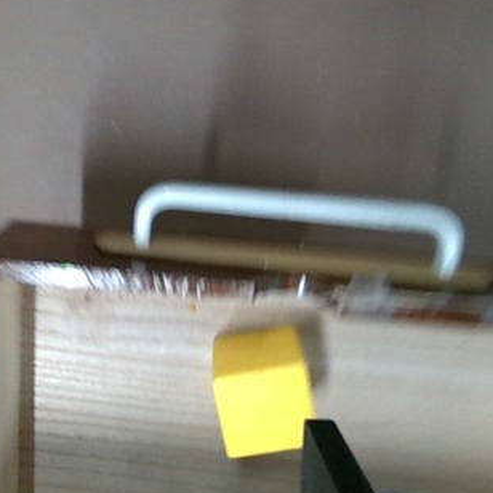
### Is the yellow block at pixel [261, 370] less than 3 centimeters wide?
no

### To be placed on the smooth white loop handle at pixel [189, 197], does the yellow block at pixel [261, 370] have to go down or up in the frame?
up

